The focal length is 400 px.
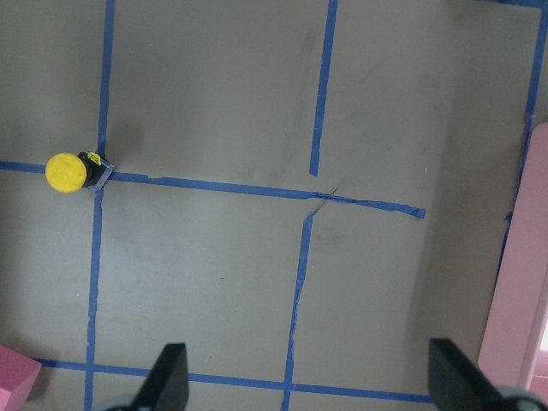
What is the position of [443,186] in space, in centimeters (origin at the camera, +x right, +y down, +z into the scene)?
(19.3, -2.4, 45.6)

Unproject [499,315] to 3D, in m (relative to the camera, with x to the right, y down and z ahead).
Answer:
(0.255, 0.124, 0.451)

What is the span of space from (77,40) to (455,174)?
446mm

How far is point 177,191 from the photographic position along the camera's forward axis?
1.494 feet

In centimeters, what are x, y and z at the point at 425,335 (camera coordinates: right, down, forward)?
(18.1, 15.5, 48.0)

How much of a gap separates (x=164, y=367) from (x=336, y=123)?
36.6cm

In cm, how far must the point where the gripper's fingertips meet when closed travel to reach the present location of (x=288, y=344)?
33.8

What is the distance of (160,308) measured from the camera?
47.4 cm

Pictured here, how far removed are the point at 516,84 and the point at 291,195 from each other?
0.918 feet

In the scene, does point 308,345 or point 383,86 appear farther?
point 308,345

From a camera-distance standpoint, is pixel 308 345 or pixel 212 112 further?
pixel 308 345

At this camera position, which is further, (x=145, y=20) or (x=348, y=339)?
(x=348, y=339)

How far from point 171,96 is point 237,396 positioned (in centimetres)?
36.7

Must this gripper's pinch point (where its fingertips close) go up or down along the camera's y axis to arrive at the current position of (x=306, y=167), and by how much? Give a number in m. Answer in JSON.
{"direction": "up", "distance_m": 0.103}

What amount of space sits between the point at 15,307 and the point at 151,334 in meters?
0.164

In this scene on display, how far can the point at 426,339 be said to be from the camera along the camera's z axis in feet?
1.577

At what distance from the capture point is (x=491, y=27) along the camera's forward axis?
0.433m

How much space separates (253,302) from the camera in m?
0.474

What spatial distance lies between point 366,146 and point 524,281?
0.218 m

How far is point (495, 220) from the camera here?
46.2 centimetres

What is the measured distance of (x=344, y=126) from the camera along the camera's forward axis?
0.447m

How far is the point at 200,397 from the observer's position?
0.489 m

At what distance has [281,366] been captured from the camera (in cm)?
48.4

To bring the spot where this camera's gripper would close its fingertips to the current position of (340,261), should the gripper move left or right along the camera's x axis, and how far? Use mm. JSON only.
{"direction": "right", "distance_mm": 64}

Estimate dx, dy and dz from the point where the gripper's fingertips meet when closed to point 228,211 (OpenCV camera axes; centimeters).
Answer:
(-6.6, -5.3, 29.8)
